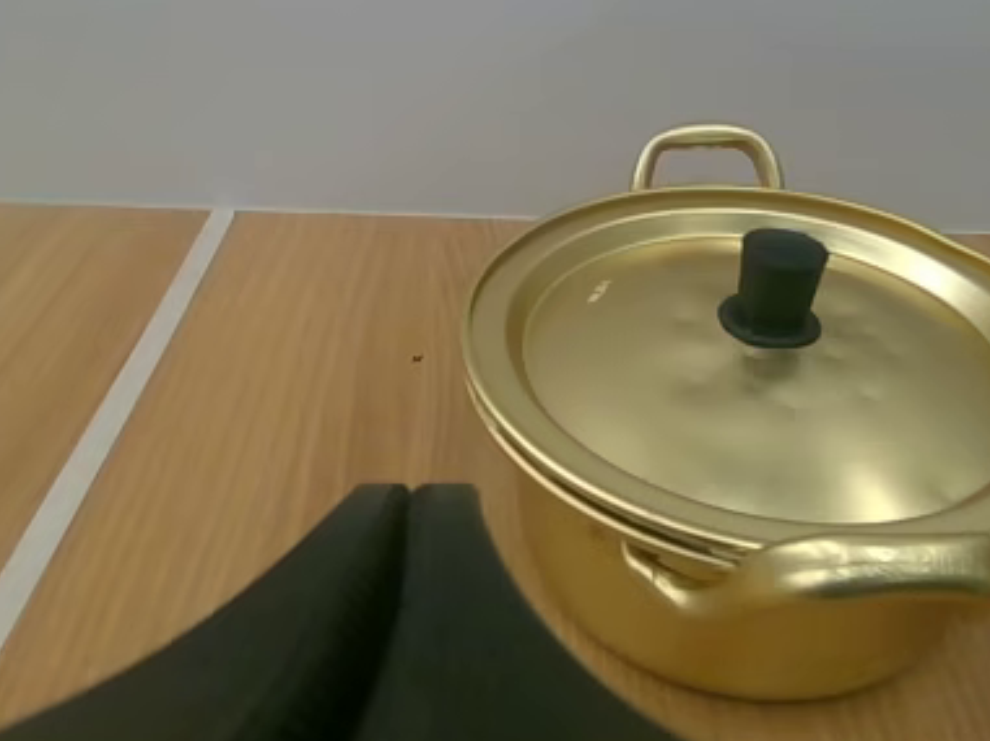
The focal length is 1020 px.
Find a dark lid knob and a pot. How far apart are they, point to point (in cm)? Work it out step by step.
Dark lid knob: pixel (783, 263), depth ≈ 26.0 cm
Pot: pixel (791, 419), depth ≈ 24.5 cm
Offset in the image plane ≈ 3.8 cm
Depth offset = 26.0 − 24.5 = 1.5 cm
Distance = √(offset in the image plane² + depth offset²) = √(3.8² + 1.5²) = 4.1 cm
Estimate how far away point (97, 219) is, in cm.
47.8
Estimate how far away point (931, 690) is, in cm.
26.5
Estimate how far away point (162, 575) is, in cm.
29.1
